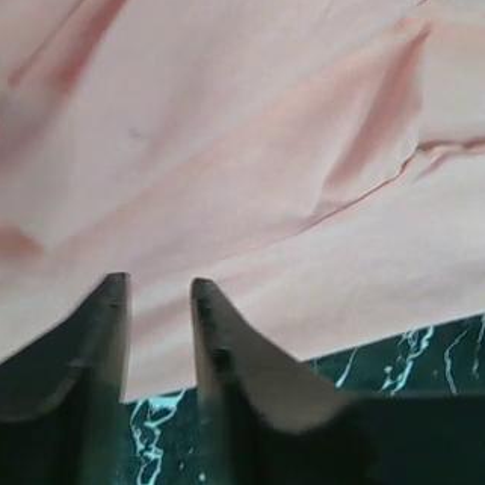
- Is the cloth at 324,82 left or right of the gripper, and by how much, in inches? Answer in a sentence.
- It comes to 2.9 in to the right.
- The cloth at 324,82 — how far ahead of the fingertips along the approach axis, in inches? Tell me briefly.
- The cloth at 324,82: 5.6 in.
